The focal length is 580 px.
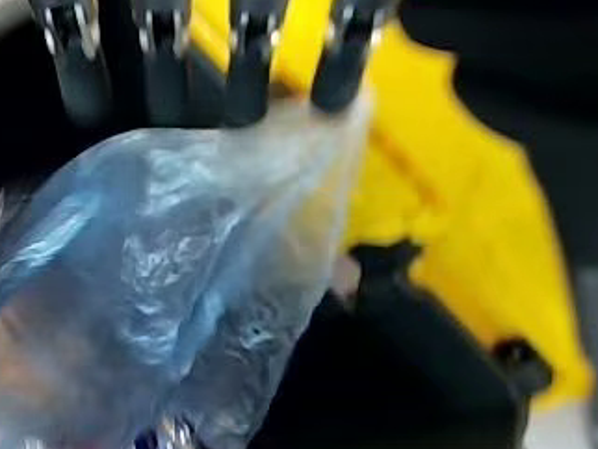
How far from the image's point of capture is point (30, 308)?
16.5 cm

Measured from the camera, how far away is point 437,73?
306 mm

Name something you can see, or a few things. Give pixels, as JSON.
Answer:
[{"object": "clear bluish bag", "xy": [91, 307]}]

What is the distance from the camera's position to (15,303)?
16.3 centimetres

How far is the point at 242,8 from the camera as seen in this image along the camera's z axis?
167mm

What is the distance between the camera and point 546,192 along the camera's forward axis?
0.438 feet

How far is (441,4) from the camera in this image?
68 millimetres

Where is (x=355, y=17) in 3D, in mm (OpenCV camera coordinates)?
(15, -54, 151)

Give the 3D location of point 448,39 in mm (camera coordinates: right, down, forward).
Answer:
(18, -23, 72)

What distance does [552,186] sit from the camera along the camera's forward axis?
128mm

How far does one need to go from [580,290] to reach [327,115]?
8.7 cm

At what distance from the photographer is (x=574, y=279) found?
0.164 metres
